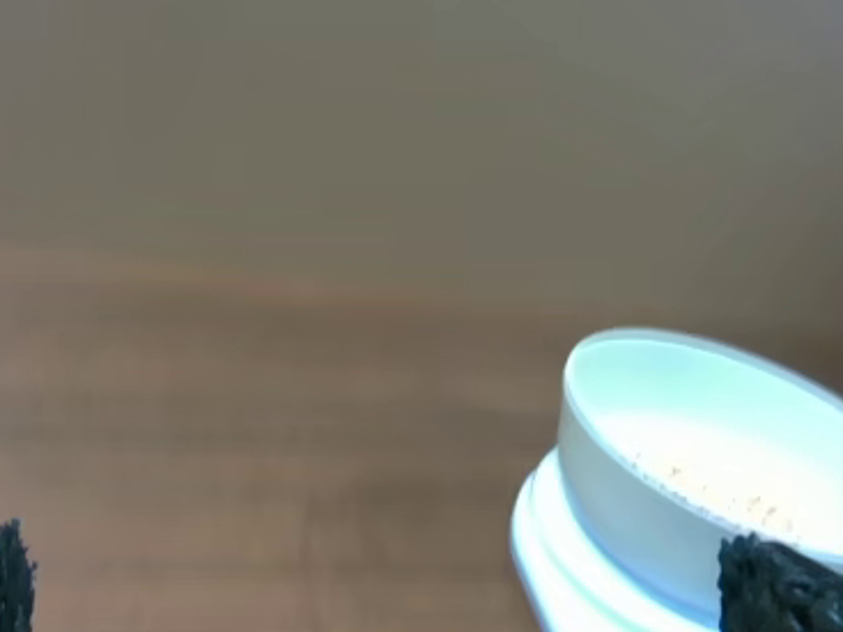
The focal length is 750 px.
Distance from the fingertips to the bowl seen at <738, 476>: 36.9 centimetres.
